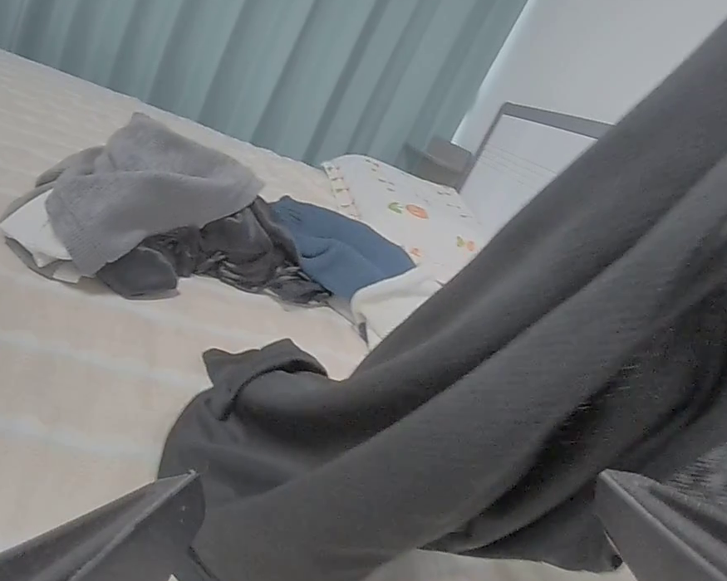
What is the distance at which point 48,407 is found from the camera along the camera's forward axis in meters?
0.24

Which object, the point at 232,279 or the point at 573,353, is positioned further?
the point at 232,279

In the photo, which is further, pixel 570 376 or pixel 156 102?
pixel 156 102

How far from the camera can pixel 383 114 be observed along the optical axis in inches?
62.52

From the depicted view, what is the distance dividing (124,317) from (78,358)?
6.9cm

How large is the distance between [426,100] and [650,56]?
0.94 metres

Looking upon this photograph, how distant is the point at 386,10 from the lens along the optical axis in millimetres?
1375

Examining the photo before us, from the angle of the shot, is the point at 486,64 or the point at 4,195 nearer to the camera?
the point at 4,195

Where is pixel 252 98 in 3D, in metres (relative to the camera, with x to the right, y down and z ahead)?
(-0.406, -0.684, 1.443)

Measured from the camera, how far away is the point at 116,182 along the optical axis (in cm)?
34.3

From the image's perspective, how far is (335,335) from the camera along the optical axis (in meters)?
0.48

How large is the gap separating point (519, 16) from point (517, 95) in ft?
1.57

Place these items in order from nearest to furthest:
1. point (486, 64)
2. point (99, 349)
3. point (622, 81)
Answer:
point (99, 349)
point (622, 81)
point (486, 64)

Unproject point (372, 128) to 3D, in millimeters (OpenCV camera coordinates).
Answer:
(31, -633, 1613)

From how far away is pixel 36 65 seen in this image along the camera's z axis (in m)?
0.96

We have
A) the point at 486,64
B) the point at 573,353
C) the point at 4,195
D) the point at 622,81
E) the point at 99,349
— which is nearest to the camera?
the point at 573,353

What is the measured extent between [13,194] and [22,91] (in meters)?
0.53

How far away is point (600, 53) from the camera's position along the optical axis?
3.074 feet

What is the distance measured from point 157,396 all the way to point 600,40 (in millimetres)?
1269

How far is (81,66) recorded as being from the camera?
4.192 feet

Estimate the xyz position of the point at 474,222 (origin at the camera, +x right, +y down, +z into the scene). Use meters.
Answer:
(0.280, -0.172, 1.063)

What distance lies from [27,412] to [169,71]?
4.853ft

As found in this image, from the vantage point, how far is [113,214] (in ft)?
1.11
